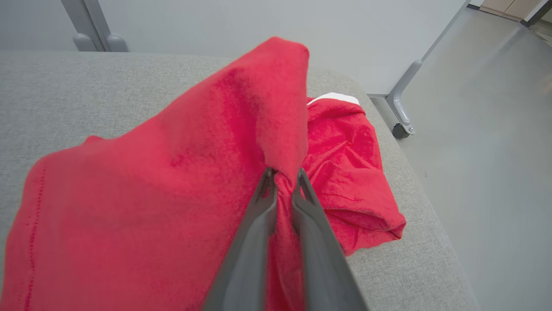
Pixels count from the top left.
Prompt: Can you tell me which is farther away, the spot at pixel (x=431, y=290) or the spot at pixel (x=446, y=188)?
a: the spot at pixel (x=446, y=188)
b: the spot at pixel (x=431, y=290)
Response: a

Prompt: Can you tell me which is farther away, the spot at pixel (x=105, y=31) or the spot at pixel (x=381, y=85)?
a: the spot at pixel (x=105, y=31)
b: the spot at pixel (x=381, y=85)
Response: b

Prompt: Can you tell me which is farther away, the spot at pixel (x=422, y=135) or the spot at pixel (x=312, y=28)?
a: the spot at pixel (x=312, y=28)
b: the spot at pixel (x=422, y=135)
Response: b

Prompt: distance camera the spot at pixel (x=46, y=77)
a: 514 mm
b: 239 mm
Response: b

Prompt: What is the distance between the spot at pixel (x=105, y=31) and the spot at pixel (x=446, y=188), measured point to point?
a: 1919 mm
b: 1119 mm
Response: b

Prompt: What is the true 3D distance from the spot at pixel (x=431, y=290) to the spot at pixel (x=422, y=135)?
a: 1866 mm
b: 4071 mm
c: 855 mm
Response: c

